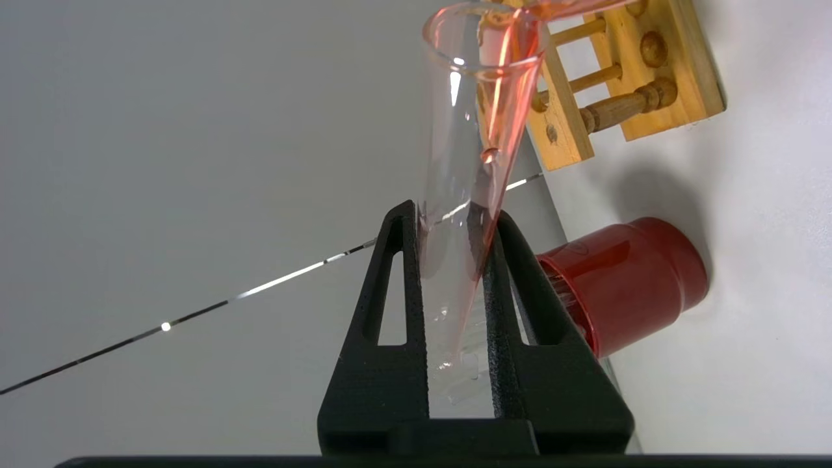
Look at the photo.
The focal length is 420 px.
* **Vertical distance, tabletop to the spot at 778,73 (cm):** 0.0
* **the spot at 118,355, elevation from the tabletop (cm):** 44.4
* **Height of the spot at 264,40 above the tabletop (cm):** 20.9
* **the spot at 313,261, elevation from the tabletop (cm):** 24.8
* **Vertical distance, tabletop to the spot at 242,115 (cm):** 25.5
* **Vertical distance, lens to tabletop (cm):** 19.8
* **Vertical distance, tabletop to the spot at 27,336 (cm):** 50.3
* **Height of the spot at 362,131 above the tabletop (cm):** 15.6
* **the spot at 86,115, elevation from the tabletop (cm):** 37.8
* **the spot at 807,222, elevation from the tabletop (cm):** 0.0
